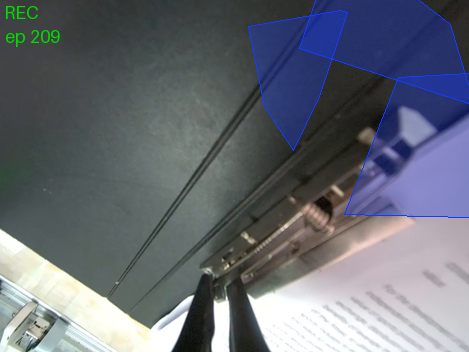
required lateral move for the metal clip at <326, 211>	Right.
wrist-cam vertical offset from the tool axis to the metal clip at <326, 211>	4.8 cm up.
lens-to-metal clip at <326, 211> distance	6.2 cm.
